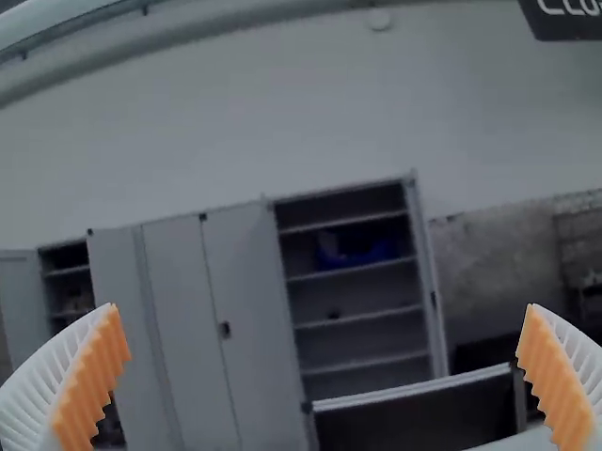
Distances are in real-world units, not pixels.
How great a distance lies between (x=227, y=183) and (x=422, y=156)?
1.597m

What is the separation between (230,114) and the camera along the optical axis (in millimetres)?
4110

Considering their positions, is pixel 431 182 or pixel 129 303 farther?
pixel 431 182

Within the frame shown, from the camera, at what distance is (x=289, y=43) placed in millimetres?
4163

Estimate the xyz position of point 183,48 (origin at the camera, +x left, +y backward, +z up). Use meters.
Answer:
(1.273, -4.144, 1.644)

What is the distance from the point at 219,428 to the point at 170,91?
9.174 ft

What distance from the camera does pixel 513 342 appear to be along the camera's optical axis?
3.717 meters

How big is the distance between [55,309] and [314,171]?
8.196ft

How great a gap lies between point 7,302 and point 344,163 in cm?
293.1

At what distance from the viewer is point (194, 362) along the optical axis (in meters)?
3.646

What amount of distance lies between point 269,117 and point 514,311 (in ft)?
8.618

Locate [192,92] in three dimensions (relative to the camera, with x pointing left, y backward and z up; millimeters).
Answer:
(1151, -4117, 1206)

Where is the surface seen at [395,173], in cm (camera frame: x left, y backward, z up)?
(-53.9, -412.9, 49.4)

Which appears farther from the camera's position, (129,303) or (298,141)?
(298,141)

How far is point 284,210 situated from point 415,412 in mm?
2535

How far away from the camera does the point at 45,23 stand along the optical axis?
3.968 metres

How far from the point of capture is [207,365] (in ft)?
11.939

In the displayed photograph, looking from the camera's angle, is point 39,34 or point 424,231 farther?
point 39,34

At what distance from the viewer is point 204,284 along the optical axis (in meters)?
3.679

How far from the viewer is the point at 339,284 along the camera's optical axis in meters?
4.087

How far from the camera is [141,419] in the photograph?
3336 mm
